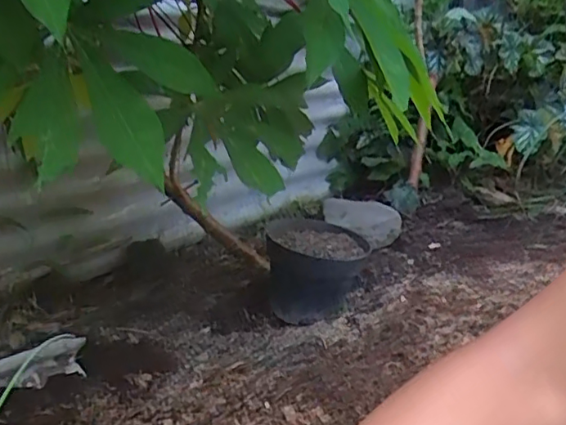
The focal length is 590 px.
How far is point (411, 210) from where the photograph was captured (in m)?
1.73

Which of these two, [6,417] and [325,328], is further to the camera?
[325,328]

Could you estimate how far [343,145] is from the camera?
6.038 ft

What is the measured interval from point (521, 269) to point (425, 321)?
41.7cm

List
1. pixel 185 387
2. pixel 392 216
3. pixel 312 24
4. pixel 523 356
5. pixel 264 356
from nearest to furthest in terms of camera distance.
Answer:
1. pixel 523 356
2. pixel 312 24
3. pixel 185 387
4. pixel 264 356
5. pixel 392 216

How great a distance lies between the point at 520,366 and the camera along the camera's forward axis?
30.7 cm

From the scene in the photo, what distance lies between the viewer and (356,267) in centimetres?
105.8

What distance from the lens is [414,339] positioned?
3.177ft

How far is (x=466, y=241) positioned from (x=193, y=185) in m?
0.78

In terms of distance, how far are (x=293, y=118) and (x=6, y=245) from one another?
637 millimetres

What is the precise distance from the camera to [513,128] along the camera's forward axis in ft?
5.64

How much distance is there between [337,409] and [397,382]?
0.13 m

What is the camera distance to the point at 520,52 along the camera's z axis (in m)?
1.90

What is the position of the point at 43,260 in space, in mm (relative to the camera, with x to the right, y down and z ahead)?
(-481, 96, 1182)

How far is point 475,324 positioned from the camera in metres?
1.04

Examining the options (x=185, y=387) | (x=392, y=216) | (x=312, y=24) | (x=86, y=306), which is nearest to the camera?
(x=312, y=24)

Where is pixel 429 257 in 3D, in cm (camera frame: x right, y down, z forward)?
(36.1, 11.2, 144.7)

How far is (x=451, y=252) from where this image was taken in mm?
1487

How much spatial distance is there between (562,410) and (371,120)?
1662mm

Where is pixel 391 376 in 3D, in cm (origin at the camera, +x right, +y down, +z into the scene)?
(15.8, 23.9, 85.8)

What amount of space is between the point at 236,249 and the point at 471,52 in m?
1.24

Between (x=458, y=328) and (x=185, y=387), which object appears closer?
(x=185, y=387)

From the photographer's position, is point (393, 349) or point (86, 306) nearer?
point (393, 349)
